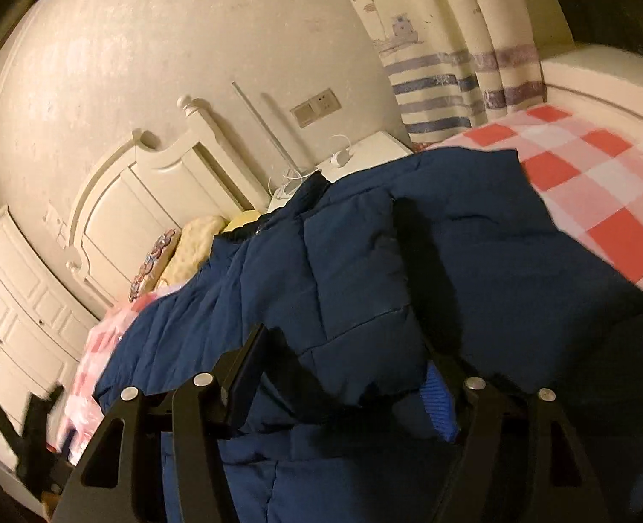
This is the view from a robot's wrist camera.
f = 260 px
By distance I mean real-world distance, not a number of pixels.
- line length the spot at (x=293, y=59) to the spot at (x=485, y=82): 71.6 centimetres
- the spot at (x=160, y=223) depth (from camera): 103.5 centimetres
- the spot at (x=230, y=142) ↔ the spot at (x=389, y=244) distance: 95.4 centimetres
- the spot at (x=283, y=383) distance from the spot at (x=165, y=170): 107.9 centimetres
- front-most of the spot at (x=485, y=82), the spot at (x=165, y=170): the spot at (x=485, y=82)
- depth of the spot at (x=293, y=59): 70.6 centimetres
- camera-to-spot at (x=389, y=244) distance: 13.2 centimetres
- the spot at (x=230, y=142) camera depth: 88.5 centimetres
